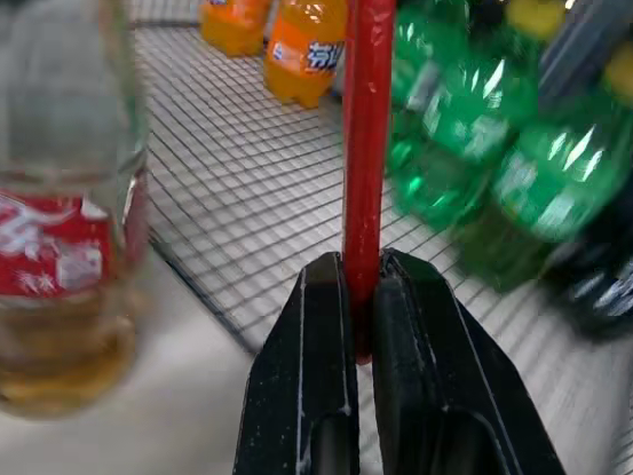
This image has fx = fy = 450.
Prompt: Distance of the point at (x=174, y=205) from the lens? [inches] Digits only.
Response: 10.3

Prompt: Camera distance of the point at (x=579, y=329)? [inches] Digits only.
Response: 12.2

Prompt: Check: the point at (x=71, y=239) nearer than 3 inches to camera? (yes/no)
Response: no

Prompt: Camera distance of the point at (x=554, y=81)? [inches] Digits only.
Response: 10.6

